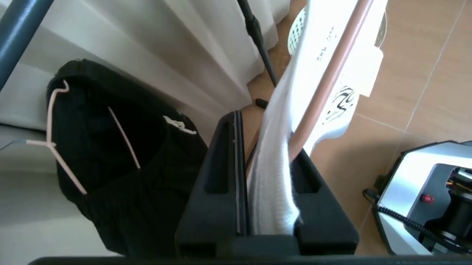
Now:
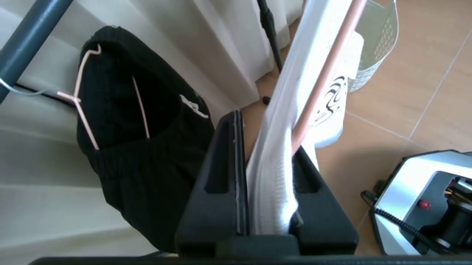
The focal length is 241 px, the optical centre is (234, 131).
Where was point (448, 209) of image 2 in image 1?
[451, 201]
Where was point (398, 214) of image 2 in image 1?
[402, 211]
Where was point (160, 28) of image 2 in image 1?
[142, 43]
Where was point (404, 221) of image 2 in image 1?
[408, 217]
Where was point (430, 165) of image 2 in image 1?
[429, 158]
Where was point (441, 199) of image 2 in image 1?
[443, 192]
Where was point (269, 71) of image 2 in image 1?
[260, 73]
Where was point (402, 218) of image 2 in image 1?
[406, 214]
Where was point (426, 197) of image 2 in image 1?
[428, 191]
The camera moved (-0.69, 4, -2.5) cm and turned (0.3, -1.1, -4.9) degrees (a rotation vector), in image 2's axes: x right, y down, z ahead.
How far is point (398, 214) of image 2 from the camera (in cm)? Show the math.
Same point in image 1: (402, 211)
Lens distortion: small
Without the rotation = (402, 211) rotated by (-0.3, 1.1, 4.9) degrees = (402, 228)
Parallax in y = 228 - 214 = 14 px
Pixels from centre = 228 - 131 = 97 px
Depth = (focal length * move down - pixels from centre * move ahead) / parallax = (241 * 4 - 97 * (-2.5)) / 14 = (964 - (-242.5)) / 14 = 1206.5 / 14 = 86.2 cm
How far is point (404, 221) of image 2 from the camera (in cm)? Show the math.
Same point in image 1: (408, 217)
Lens distortion: small
Without the rotation = (408, 217) rotated by (-0.3, 1.1, 4.9) degrees = (407, 235)
Parallax in y = 235 - 221 = 14 px
Pixels from centre = 235 - 131 = 104 px
Depth = (focal length * move down - pixels from centre * move ahead) / parallax = (241 * 4 - 104 * (-2.5)) / 14 = (964 - (-260)) / 14 = 1224 / 14 = 87.4 cm
